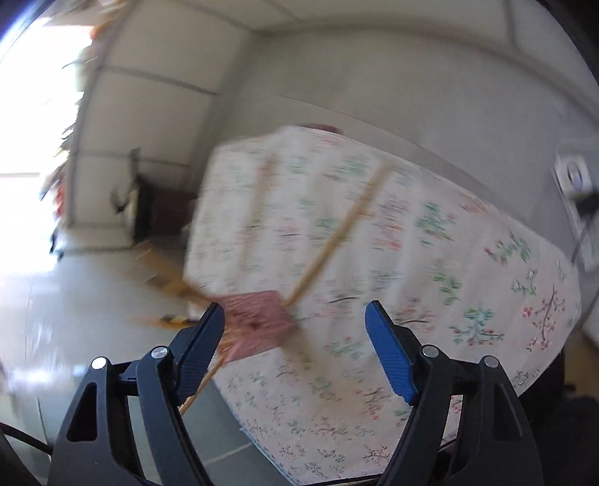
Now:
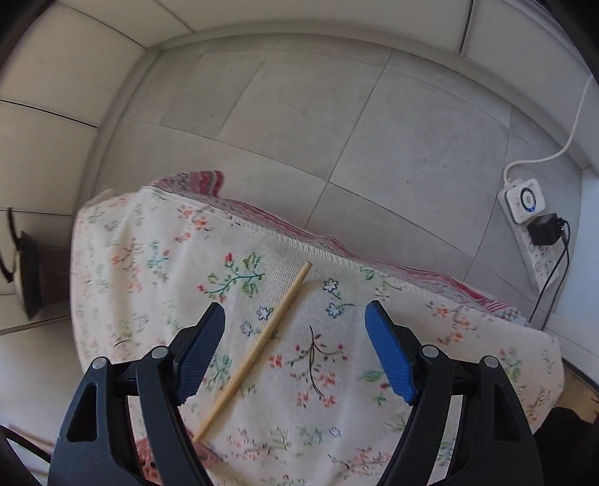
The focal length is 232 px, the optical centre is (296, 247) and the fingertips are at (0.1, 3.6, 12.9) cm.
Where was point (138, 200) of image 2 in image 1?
[283, 133]
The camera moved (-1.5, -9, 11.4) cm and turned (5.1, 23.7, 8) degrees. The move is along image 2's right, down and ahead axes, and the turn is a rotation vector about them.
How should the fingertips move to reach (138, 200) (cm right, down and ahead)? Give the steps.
Same point in image 1: (283, 133)
Lens distortion: too large to triangulate
Depth by eye ~ 19.4 cm
Right of the camera ~ -16.2 cm
Down from the camera ~ -4.8 cm
From the fingertips = (right, down, depth) - fingertips = (-16.2, -4.8, 19.4) - (0.1, 3.6, 12.9) = (-16.3, -8.4, 6.5) cm
Would closing now pinch that exact spot? no
